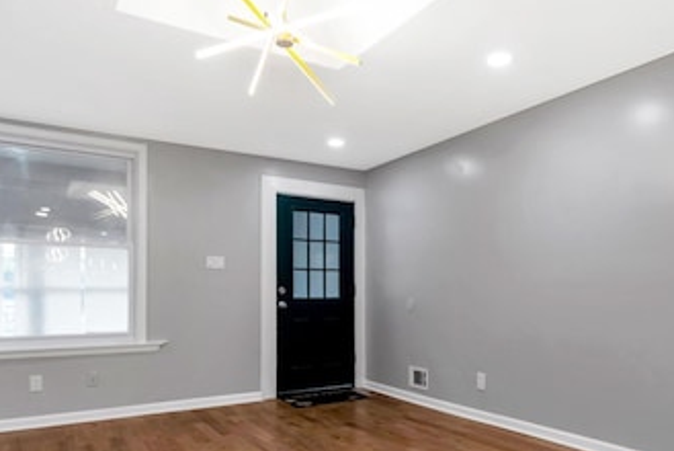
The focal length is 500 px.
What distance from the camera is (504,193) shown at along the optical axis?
3.92 metres

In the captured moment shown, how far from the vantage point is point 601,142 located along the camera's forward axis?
10.5 feet

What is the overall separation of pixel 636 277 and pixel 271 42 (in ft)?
8.16

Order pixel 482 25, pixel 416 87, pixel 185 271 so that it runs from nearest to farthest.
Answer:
pixel 482 25
pixel 416 87
pixel 185 271

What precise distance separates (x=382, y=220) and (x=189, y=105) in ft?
7.62

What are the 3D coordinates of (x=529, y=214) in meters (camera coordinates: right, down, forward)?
(1.47, -0.08, 3.68)

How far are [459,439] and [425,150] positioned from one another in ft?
8.91

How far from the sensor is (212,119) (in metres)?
4.30

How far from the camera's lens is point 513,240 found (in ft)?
12.5

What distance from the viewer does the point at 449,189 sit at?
4.54 metres

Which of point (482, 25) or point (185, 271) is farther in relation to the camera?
point (185, 271)

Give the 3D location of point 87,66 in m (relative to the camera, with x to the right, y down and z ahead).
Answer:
(-1.49, -0.94, 3.39)

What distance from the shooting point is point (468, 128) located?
14.1 feet

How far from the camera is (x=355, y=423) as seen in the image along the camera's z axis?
3952 millimetres

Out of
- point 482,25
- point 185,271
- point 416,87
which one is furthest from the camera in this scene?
point 185,271

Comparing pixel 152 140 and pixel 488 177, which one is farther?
pixel 152 140

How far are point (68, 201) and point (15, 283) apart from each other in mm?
784

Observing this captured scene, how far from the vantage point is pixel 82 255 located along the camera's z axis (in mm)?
4557

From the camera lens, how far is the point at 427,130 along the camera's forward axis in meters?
4.39

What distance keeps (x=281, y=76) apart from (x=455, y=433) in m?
2.81

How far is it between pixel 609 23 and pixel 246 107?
2493 mm

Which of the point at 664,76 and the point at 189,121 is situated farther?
the point at 189,121

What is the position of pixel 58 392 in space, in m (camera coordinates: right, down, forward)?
(-2.24, 1.39, 4.23)
